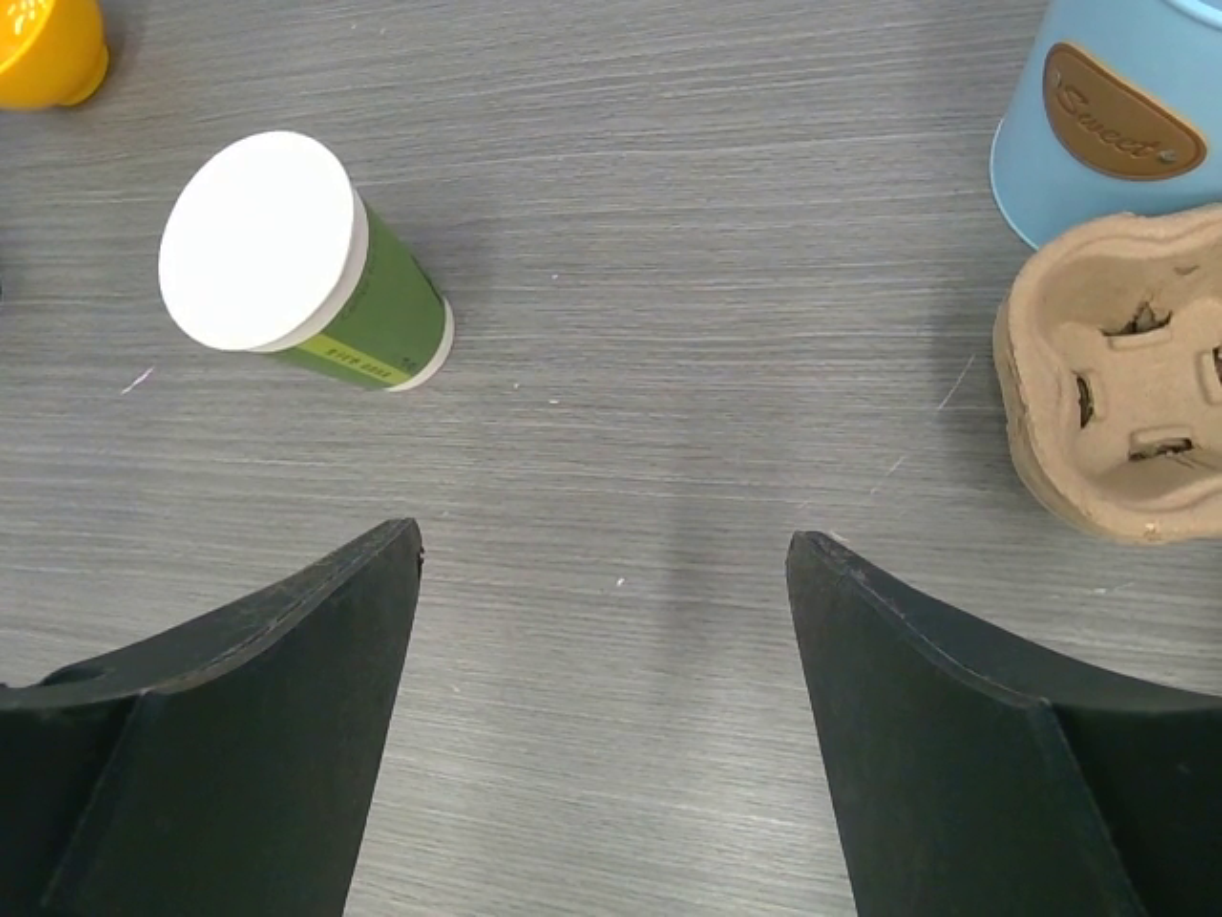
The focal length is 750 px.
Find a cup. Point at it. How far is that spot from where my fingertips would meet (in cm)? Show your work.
Where the fingertips would meet: pixel (599, 548), depth: about 14.9 cm
Cup: pixel (277, 266), depth: about 28.1 cm
Ahead = object depth - fingertip depth = 28.1 - 14.9 = 13.2 cm
Right of the fingertips: about -12.4 cm
Down from the fingertips: about -9.0 cm
Distance = sqrt(ahead^2 + right^2 + down^2) = sqrt(13.2^2 + (-12.4)^2 + (-9.0)^2) = 20.2 cm
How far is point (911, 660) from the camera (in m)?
0.09
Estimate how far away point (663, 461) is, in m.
0.34
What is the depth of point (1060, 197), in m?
0.28
